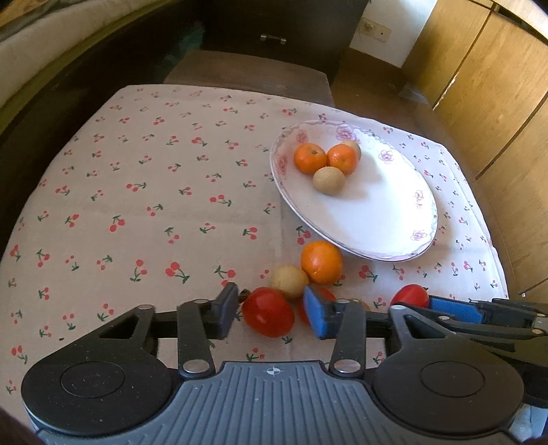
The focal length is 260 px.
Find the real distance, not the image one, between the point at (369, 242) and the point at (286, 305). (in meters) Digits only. 0.11
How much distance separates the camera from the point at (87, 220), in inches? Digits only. 7
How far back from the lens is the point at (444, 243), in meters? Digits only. 0.26
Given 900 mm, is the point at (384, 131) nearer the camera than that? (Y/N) Y.
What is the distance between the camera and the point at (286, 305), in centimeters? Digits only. 16
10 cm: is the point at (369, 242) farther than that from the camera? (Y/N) Y.
